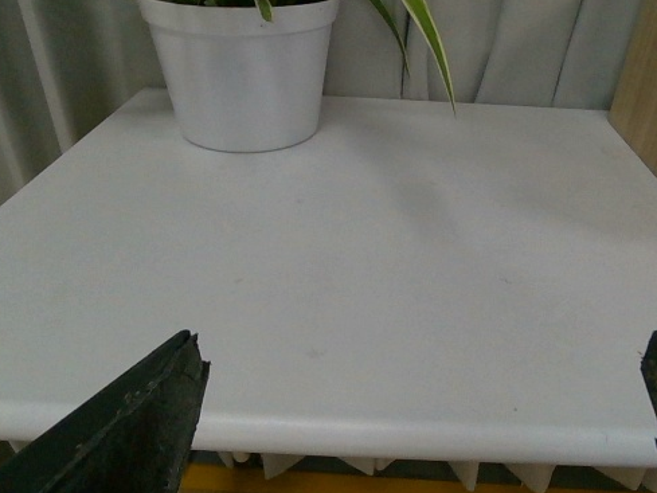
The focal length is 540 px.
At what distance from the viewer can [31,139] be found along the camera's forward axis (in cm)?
68.2

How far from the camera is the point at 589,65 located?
60.4 centimetres

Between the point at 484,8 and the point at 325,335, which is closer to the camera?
the point at 325,335

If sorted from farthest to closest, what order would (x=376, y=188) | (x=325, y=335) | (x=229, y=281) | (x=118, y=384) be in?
(x=376, y=188) > (x=229, y=281) > (x=325, y=335) > (x=118, y=384)

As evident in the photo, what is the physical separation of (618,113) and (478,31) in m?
0.183

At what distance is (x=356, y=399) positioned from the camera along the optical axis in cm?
27.2

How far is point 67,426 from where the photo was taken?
75mm

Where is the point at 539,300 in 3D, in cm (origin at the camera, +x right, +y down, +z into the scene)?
(13.8, 3.5, 34.0)

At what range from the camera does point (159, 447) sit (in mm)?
85

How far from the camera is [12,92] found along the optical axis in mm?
642

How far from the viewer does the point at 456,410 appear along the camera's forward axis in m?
0.265

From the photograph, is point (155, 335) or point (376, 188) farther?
point (376, 188)

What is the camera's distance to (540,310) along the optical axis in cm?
33.1

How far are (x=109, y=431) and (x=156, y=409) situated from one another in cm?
1.0

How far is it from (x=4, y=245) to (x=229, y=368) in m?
0.212

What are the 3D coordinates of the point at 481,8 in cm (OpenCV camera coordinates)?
(17.0, -26.3, 58.2)

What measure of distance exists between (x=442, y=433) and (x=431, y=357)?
4.9cm

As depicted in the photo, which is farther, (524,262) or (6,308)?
(524,262)

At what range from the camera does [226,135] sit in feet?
1.665

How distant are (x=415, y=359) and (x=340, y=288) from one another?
0.076 meters

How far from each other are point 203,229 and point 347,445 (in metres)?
0.214

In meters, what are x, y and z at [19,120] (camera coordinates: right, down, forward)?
(-0.367, -0.150, 0.662)

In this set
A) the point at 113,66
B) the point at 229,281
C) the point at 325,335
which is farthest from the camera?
the point at 113,66
